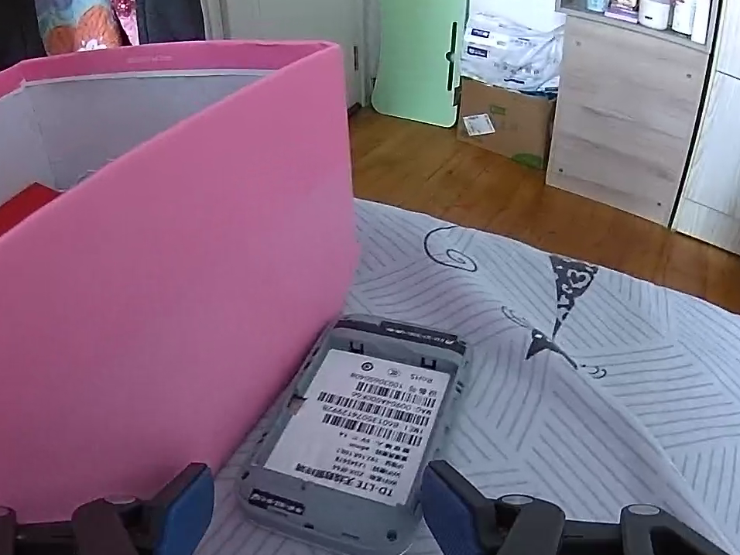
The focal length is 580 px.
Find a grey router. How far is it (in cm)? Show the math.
Location: (362, 437)
Edges: (276, 406), (434, 456)
Size in pixels = sqrt((434 - 276)^2 + (456 - 406)^2) = 166 px
True size ≈ 5.5 cm
Depth = focal length * true size / size in pixels = 580 * 5.5 / 166 = 19.2 cm
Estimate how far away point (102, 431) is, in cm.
11.6
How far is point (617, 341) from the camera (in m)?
0.213
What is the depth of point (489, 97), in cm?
181.5
